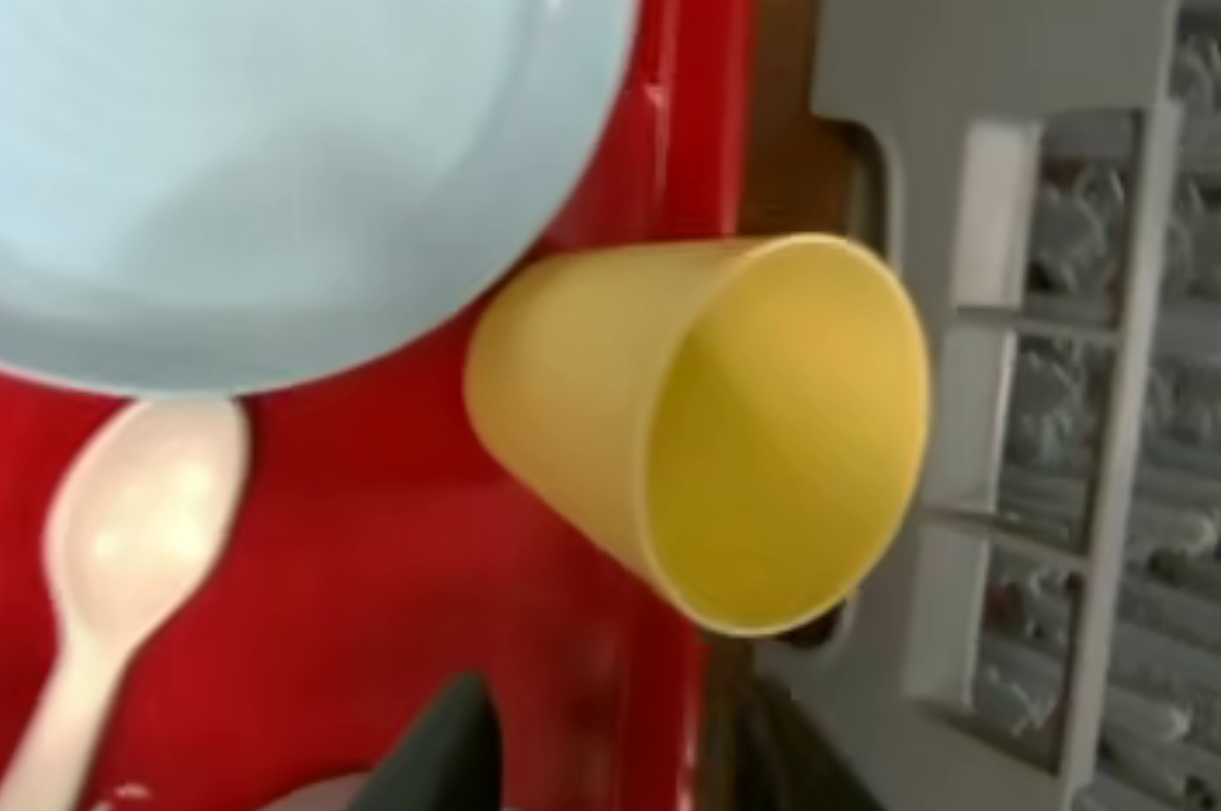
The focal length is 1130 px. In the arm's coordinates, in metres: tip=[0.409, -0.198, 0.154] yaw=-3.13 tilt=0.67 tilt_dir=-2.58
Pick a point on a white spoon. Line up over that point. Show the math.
White spoon: at (150, 486)
Spot straight below the gripper: (188, 418)
Gap right in the picture ~ -0.007 m
Gap up in the picture ~ -0.013 m
Picture right, in the arm's axes = (cos(yaw), sin(yaw)) = (cos(-3.13), sin(-3.13)) = (-1.000, -0.012)
Picture up, in the arm's axes = (-sin(yaw), cos(yaw)) = (0.012, -1.000)
Move = gap right * picture right + gap up * picture up = -0.007 * (-1.000, -0.012) + (-0.013) * (0.012, -1.000) = (0.007, 0.013) m
Target = tip + move = (0.409, -0.198) + (0.007, 0.013) = (0.416, -0.185) m
Length of the move = sqrt(0.007**2 + 0.013**2) = 0.015 m
Lined up to begin with (within 0.02 m)? 0.015 < 0.02, so yes
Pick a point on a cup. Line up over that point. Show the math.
Cup: at (698, 382)
Spot straight below the gripper: (188, 418)
Gap right in the picture ~ 0.117 m
Gap up in the picture ~ -0.001 m
Picture right, in the arm's axes = (cos(yaw), sin(yaw)) = (cos(-3.13), sin(-3.13)) = (-1.000, -0.012)
Picture up, in the arm's axes = (-sin(yaw), cos(yaw)) = (0.012, -1.000)
Move = gap right * picture right + gap up * picture up = 0.117 * (-1.000, -0.012) + (-0.001) * (0.012, -1.000) = (-0.117, 0.000) m
Target = tip + move = (0.409, -0.198) + (-0.117, 0.000) = (0.292, -0.198) m
Length of the move = sqrt((-0.117)**2 + 0.000**2) = 0.117 m
Lined up to begin with (within 0.02 m)? 0.117 >= 0.02, so no
